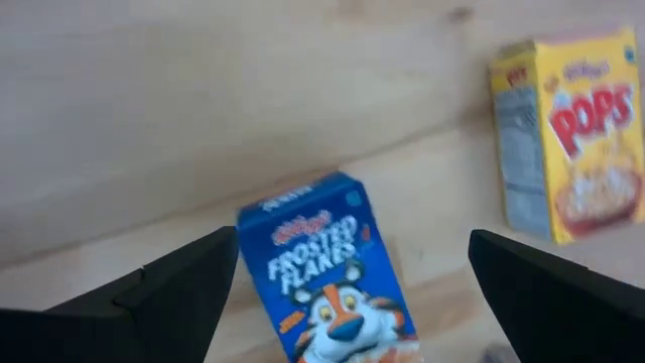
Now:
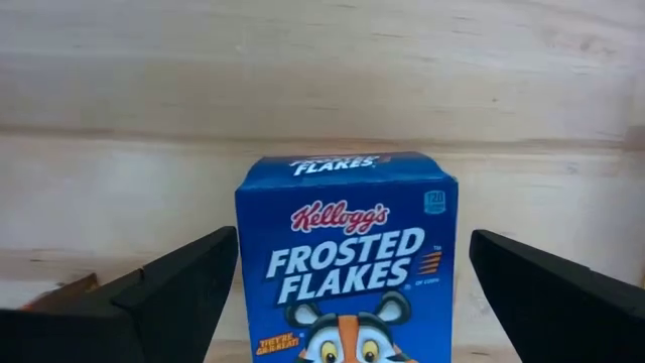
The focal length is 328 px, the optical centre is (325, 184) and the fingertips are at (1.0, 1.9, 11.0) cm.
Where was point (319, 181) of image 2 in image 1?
[282, 210]
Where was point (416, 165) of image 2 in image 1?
[336, 180]
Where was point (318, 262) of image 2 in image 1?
[299, 259]
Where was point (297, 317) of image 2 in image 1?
[298, 298]
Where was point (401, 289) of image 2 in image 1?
[354, 257]
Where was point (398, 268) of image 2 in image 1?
[348, 245]
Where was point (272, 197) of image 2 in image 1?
[257, 229]
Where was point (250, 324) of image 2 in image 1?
[269, 315]
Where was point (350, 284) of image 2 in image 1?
[323, 266]
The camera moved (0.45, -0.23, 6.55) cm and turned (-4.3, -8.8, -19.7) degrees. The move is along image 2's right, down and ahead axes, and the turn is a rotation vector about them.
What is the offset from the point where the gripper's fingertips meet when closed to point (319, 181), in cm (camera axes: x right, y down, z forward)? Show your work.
In image 1: (282, 210)
Lens distortion: small
Corrected for the turn = (282, 210) rotated by (4.3, 8.8, 19.7) degrees = (330, 178)
Shift in x = 330 − 319 = 11 px
Pixels from centre = 330 − 325 = 5 px
Depth = (focal length × move right − pixels from centre × move ahead) ÷ shift = (328 × 0.45 − 5 × 6.55) ÷ 11 = (147.6 − 32.75) ÷ 11 = 114.85 ÷ 11 = 10.4 cm
Right of the camera = (x − centre x) × depth ÷ focal length = (319 − 325) × 10.4 ÷ 328 = -0.2 cm
Down from the camera = (y − centre y) × depth ÷ focal length = (181 − 184) × 10.4 ÷ 328 = -0.1 cm
From the fingertips = (right, down, depth) − fingertips = (-0.2, -0.1, 10.4) − (1.0, 1.9, 11.0) = (-1.2, -2.0, -0.6) cm
Would the fingertips close on that exact spot? no
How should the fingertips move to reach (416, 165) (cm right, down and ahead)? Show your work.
In image 1: (336, 180)
Lens distortion: small
Corrected for the turn = (336, 180) rotated by (4.3, 8.8, 19.7) degrees = (391, 168)
Shift in x = 391 − 416 = -25 px
Pixels from centre = 391 − 325 = 66 px
Depth = (focal length × move right − pixels from centre × move ahead) ÷ shift = (328 × 0.45 − 66 × 6.55) ÷ (-25) = (147.6 − 432.3) ÷ (-25) = -284.7 ÷ (-25) = 11.4 cm
Right of the camera = (x − centre x) × depth ÷ focal length = (416 − 325) × 11.4 ÷ 328 = 3.2 cm
Down from the camera = (y − centre y) × depth ÷ focal length = (165 − 184) × 11.4 ÷ 328 = -0.7 cm
From the fingertips = (right, down, depth) − fingertips = (3.2, -0.7, 11.4) − (1.0, 1.9, 11.0) = (2.2, -2.6, 0.4) cm
Would the fingertips close on that exact spot? no
